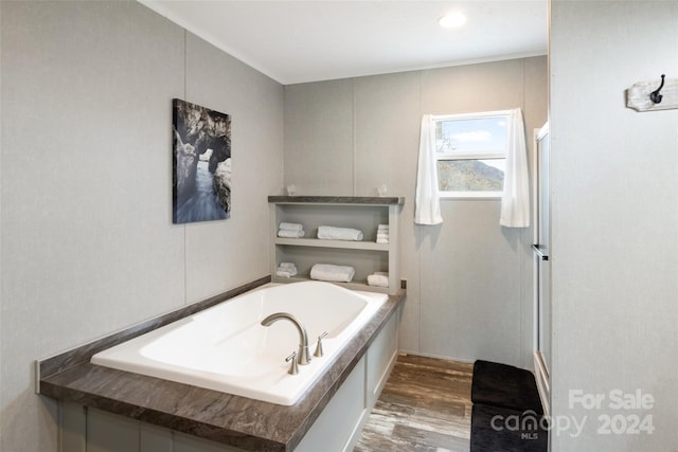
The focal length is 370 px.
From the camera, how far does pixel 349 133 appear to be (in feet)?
11.3

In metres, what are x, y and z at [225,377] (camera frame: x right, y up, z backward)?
(-0.50, -0.66, -1.60)

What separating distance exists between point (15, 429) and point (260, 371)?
1227mm

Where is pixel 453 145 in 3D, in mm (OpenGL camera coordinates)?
(1003, 702, -3184)

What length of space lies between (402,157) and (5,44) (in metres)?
2.64

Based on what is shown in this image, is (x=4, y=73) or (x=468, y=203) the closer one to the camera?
(x=4, y=73)

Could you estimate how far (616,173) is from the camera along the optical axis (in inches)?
61.1

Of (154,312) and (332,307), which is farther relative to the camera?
(332,307)

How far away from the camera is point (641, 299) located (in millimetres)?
1529

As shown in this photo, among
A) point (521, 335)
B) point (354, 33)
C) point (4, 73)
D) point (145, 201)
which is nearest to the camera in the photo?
point (4, 73)

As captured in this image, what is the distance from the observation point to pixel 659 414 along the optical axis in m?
1.52

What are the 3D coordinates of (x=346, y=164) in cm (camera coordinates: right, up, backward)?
(8, 58, -347)

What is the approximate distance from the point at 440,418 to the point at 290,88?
3133 mm

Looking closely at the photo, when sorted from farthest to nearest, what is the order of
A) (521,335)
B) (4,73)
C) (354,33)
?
(521,335) → (354,33) → (4,73)

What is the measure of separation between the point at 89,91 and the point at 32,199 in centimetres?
61

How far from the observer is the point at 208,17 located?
2322 mm

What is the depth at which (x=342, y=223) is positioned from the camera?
352cm

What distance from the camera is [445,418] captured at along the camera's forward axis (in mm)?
2375

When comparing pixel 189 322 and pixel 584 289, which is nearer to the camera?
pixel 584 289

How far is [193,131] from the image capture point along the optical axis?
8.09 ft

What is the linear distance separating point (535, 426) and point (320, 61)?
3.09m

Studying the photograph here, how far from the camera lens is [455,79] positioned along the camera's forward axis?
310 centimetres

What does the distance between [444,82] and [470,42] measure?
1.50ft
